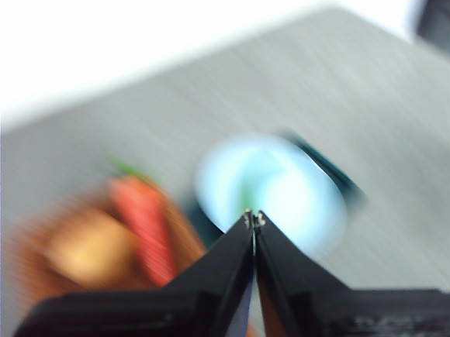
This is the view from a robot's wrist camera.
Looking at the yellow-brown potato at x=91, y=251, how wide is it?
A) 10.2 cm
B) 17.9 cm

A) 10.2 cm

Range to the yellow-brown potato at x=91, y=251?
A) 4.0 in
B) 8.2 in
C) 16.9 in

C) 16.9 in

